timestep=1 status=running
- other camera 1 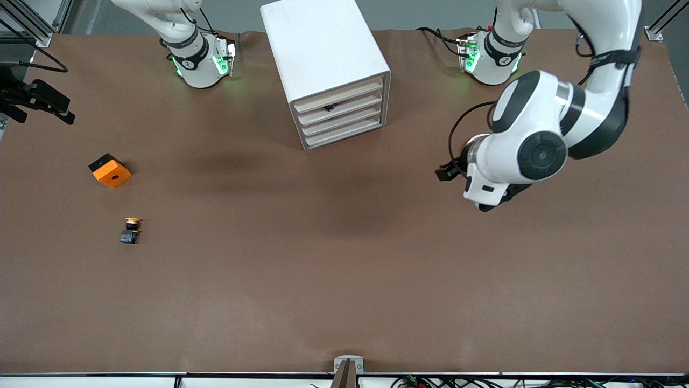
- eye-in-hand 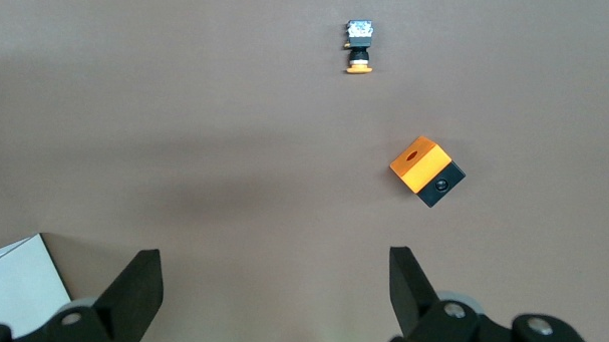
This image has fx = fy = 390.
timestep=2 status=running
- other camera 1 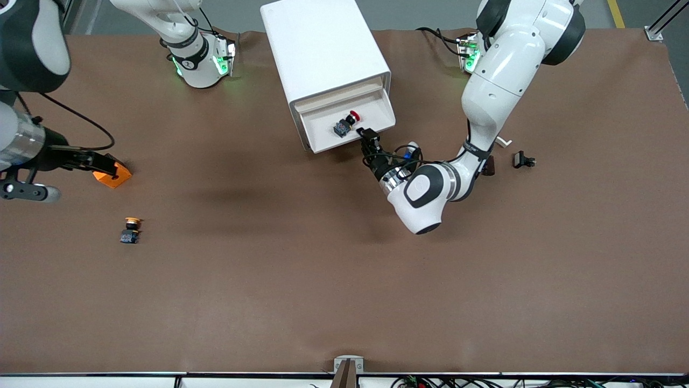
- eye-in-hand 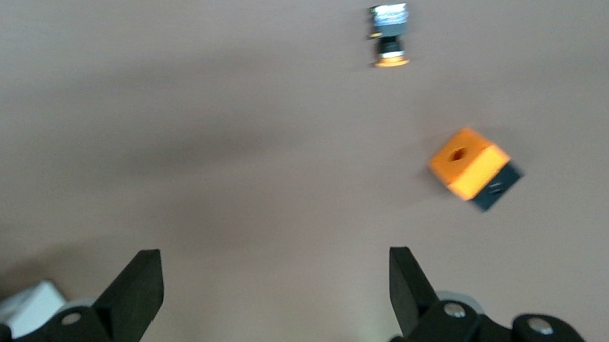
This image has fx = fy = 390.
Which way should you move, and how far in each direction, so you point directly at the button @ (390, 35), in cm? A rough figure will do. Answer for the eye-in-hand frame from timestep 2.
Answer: The offset is 12 centimetres to the right and 12 centimetres up.
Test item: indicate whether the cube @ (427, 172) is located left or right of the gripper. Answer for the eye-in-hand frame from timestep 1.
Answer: Confirmed: right.
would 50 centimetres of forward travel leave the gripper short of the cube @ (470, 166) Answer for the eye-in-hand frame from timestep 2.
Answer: No
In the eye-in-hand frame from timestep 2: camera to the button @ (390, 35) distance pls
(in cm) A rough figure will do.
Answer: It's 48 centimetres away.
